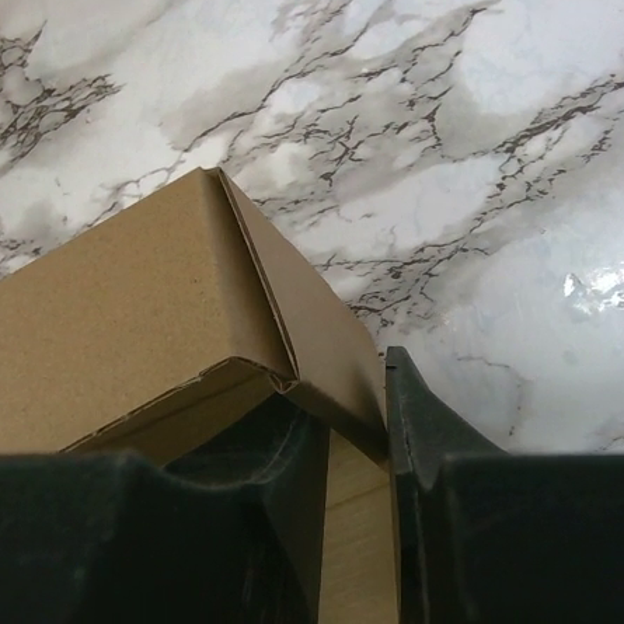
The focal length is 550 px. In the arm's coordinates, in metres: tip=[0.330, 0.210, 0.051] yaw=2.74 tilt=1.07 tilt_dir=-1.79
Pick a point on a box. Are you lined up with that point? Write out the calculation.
Box: pixel (86, 316)
Going straight down, the gripper lands at: (359, 363)
Offset right in the image ≈ -0.034 m
Offset up in the image ≈ 0.007 m
Image right, in the arm's axes = (cos(yaw), sin(yaw)) = (cos(2.74), sin(2.74)) = (-0.920, 0.391)
Image up, in the arm's axes = (-sin(yaw), cos(yaw)) = (-0.391, -0.920)
Move = offset right × image right + offset up × image up = -0.034 × (-0.920, 0.391) + 0.007 × (-0.391, -0.920) = (0.029, -0.020) m
Goal = tip + move = (0.330, 0.210) + (0.029, -0.020) = (0.359, 0.190) m
Length of the move = √(0.029² + (-0.020)²) = 0.035 m
Lined up (within 0.02 m)? 0.035 ≥ 0.02, so no
